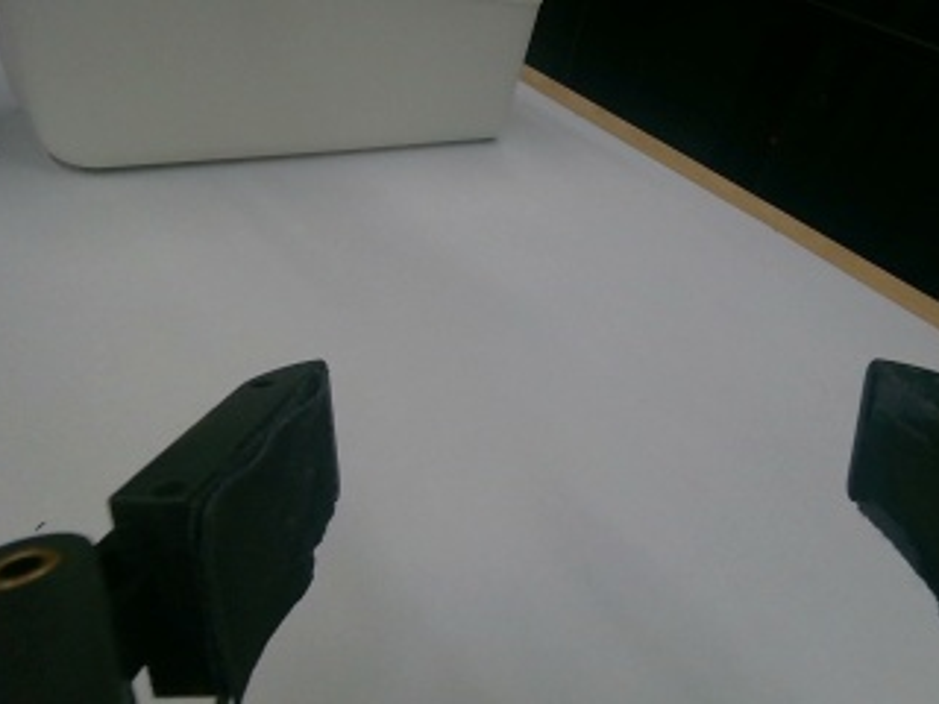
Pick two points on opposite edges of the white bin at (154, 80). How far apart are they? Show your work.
Physical span: about 25.7 cm
Edge pixels: (13, 83), (512, 83)
Apparent span = 512 - 13 = 499 px
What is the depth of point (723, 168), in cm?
158.2
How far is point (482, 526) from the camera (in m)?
0.197
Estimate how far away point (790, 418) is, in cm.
28.0
